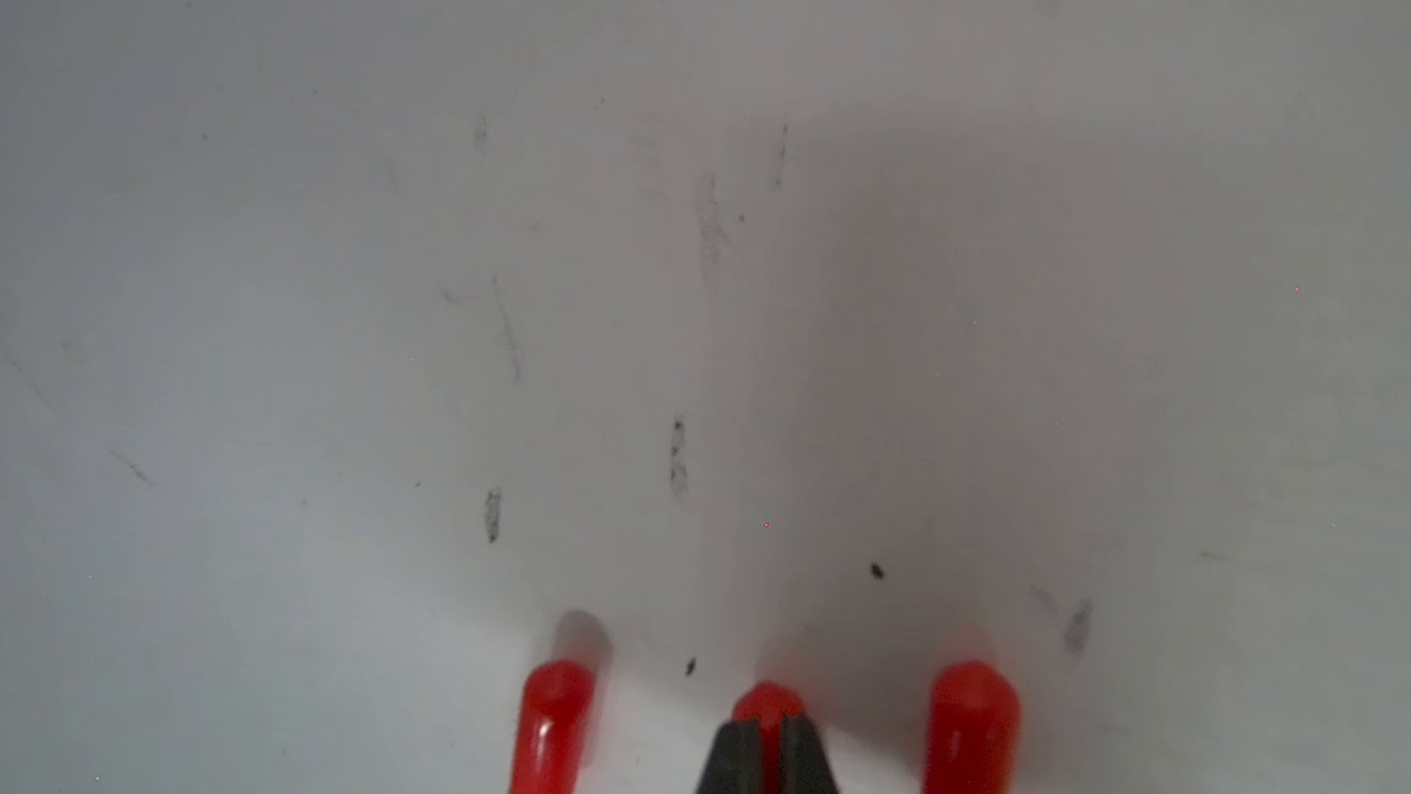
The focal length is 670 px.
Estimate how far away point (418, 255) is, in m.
0.126
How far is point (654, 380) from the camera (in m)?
0.111
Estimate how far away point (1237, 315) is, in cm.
8.3
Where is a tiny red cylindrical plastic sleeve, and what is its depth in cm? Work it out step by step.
Pixel: (971, 697)
Edge pixels: (926, 758), (1013, 766)
Apparent size = √((1013 − 926)² + (766 − 758)²) = 87 px
Real size ≈ 1.1 cm
Depth = focal length × real size / apparent size = 670 × 1.1 / 87 = 8.5 cm
